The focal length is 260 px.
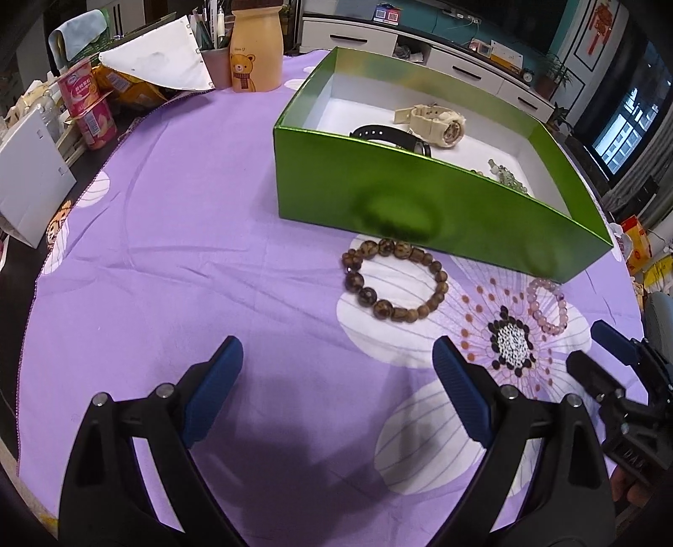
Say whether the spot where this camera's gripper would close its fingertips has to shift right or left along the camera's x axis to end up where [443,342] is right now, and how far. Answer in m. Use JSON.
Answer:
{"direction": "right", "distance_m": 0.048}

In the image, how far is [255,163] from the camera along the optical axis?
0.197 meters

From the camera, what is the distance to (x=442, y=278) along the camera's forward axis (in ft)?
0.536

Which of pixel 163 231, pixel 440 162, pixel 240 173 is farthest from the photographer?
pixel 240 173

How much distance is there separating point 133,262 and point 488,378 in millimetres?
213

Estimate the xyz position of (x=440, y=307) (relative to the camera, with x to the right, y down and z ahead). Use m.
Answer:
(0.068, 0.027, 0.159)

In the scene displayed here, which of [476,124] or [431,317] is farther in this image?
[476,124]

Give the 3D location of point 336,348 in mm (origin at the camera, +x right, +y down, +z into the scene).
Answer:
(0, 45, 138)

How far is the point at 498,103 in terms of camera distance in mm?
222

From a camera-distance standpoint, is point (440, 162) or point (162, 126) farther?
point (162, 126)

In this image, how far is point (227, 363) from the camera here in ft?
0.315

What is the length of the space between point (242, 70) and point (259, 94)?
43 millimetres

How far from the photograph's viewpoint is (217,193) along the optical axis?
0.178 m

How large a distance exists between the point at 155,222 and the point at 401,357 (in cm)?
19.5

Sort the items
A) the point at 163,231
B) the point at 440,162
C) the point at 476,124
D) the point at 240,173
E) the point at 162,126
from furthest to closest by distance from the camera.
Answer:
1. the point at 476,124
2. the point at 162,126
3. the point at 240,173
4. the point at 163,231
5. the point at 440,162

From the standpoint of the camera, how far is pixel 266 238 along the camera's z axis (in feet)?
0.540

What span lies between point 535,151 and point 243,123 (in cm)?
35.4

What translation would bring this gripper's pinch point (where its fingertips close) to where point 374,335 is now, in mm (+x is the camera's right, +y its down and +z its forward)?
(22, 5, 14)

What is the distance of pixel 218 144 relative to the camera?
0.677ft

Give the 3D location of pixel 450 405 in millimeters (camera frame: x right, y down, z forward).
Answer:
(69, 83, 128)

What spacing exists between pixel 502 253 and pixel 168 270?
0.775 feet

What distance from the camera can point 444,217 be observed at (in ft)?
0.481

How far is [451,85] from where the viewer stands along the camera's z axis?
22.3 centimetres

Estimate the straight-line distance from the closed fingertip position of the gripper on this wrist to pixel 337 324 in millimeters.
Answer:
14

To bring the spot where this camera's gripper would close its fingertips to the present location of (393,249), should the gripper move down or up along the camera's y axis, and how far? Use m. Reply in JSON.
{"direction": "up", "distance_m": 0.046}

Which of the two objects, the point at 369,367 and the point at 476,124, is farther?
the point at 476,124

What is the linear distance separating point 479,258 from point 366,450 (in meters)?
0.155
